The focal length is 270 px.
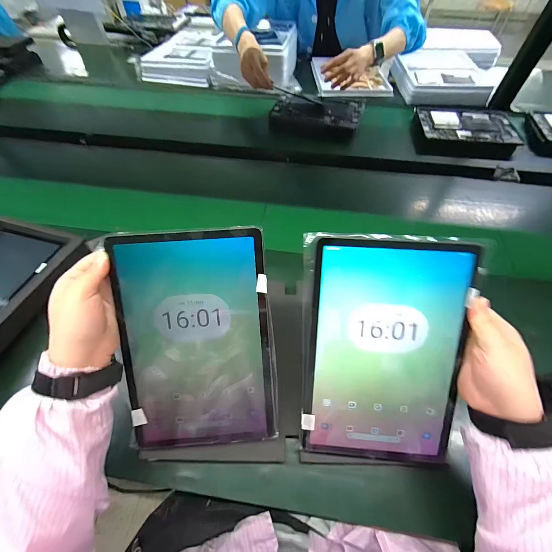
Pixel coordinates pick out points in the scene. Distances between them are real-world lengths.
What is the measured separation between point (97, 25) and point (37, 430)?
5.150 feet

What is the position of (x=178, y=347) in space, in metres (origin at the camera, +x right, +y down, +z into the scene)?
(-0.110, 0.080, 0.309)

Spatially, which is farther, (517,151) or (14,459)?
(517,151)

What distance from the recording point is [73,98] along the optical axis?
1.052m

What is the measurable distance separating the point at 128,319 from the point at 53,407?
9.7 cm

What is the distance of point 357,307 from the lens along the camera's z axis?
29.5cm

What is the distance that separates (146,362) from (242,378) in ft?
0.362

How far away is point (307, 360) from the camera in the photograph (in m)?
0.308

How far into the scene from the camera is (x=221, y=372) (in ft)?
1.044

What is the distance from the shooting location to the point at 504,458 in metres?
0.244

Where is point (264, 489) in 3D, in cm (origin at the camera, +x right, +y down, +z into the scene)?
(-1.5, 28.4, 36.3)

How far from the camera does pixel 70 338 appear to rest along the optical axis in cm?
25.5

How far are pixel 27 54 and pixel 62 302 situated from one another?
4.353 ft

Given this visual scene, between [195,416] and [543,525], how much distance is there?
0.338 m

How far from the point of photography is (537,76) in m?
1.083

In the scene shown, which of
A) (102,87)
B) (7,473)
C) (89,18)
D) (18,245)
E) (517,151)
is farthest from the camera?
(89,18)

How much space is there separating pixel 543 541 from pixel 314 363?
23.1cm

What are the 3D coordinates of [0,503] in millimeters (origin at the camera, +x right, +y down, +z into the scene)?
(-229, 189, 227)

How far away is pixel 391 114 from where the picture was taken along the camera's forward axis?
2.846 feet

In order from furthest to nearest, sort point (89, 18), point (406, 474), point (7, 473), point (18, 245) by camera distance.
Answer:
1. point (89, 18)
2. point (18, 245)
3. point (406, 474)
4. point (7, 473)

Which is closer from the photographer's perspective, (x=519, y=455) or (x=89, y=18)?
(x=519, y=455)

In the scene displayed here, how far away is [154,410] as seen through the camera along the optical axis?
322 mm

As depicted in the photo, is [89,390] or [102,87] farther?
[102,87]
